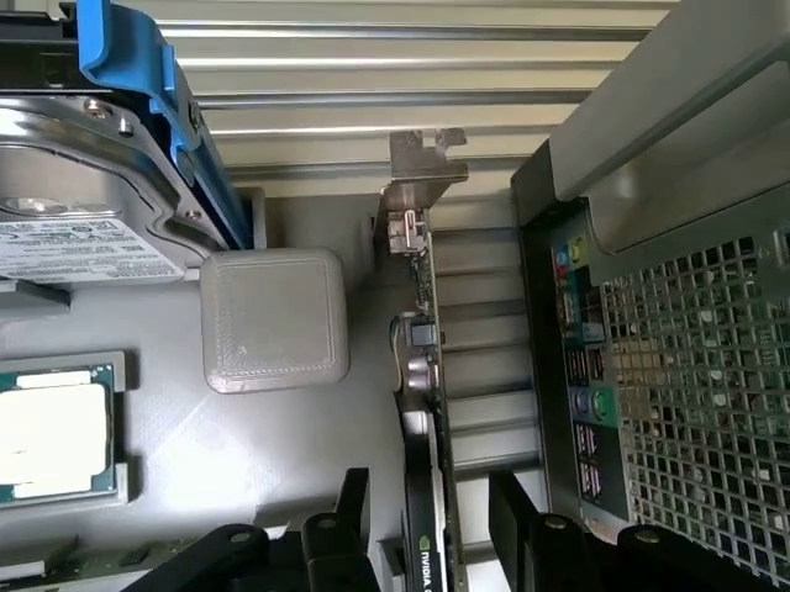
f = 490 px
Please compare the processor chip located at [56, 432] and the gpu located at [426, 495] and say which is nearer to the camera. the gpu
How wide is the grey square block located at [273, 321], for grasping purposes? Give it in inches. 1.1 in
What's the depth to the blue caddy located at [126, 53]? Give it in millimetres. 86 mm
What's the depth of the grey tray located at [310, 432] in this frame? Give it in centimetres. 22.7 cm
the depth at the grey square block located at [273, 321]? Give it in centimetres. 9.3 cm
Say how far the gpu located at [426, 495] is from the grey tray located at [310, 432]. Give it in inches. 3.4 in
